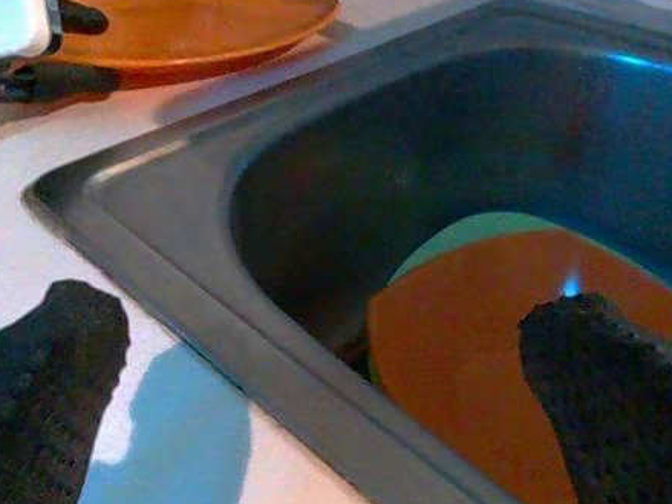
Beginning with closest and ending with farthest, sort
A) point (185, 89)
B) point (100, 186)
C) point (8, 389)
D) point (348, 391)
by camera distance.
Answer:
point (8, 389) < point (348, 391) < point (100, 186) < point (185, 89)

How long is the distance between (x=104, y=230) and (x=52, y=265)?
0.027 m

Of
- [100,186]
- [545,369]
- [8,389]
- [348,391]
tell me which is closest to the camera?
[8,389]

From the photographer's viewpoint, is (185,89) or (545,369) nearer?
(545,369)

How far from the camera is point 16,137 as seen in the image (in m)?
0.303

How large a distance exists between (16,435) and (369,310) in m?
0.310

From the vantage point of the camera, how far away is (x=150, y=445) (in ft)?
0.564

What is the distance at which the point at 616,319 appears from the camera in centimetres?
8.9

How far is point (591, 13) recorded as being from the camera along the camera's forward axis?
0.476m

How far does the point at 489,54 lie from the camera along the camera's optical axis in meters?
0.425

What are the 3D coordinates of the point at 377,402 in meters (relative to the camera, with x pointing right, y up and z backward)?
(0.012, -0.046, -0.188)

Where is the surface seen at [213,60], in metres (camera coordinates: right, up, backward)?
(-0.072, 0.111, -0.351)

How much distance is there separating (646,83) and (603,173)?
66 millimetres

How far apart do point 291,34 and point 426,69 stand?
9.0cm

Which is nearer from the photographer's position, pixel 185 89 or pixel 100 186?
pixel 100 186

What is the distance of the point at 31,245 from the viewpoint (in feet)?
0.779

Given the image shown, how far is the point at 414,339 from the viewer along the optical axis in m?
0.364

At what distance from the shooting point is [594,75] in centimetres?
43.1

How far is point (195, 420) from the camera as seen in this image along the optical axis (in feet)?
0.587

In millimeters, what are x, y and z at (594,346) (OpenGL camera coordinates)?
(35, -13, -87)

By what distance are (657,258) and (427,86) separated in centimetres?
20.9

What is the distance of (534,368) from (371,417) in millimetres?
90

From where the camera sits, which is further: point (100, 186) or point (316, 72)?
point (316, 72)
